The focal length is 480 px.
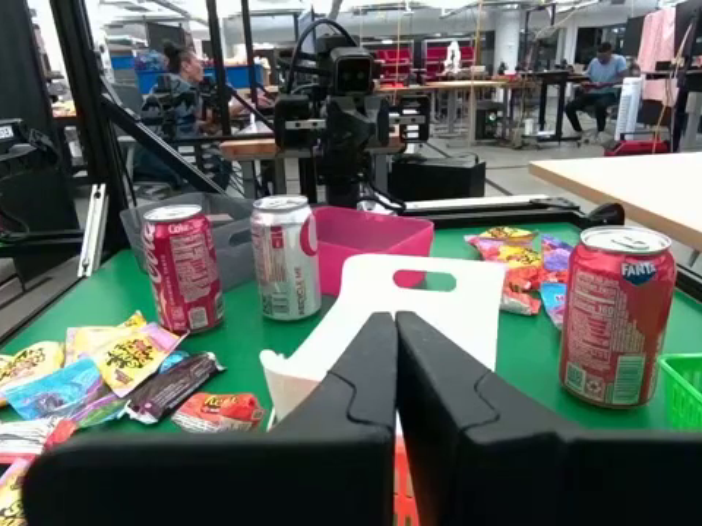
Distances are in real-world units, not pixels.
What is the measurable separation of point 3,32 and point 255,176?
49.43 inches

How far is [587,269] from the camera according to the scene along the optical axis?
322mm

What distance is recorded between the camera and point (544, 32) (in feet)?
14.843

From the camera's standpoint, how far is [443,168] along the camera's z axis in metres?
2.558

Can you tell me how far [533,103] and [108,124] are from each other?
15.919 feet

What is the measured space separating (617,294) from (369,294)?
203mm

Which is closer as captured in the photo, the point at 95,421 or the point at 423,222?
the point at 95,421

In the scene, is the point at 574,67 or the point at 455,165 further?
the point at 574,67

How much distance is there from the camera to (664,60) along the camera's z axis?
12.575ft

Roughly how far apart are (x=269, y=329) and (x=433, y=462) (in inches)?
16.55

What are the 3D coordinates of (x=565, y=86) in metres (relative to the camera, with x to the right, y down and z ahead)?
(2.077, -1.712, 4.643)

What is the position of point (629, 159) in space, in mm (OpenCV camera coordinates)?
(668, -248, 1149)

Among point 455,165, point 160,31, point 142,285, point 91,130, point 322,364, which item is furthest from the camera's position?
point 160,31

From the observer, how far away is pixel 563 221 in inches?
30.47

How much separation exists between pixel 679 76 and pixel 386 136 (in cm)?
389.8

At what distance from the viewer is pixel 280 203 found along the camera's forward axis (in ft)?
1.530

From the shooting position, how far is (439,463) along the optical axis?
72 mm

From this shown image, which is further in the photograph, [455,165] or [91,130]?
[455,165]

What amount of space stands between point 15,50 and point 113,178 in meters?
1.914

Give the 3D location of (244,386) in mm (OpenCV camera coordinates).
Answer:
(-88, 103, 394)

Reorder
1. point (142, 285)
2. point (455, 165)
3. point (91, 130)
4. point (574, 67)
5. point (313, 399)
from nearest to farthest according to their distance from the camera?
point (313, 399) → point (142, 285) → point (91, 130) → point (455, 165) → point (574, 67)

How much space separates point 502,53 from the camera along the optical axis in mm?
4712

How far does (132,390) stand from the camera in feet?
1.254
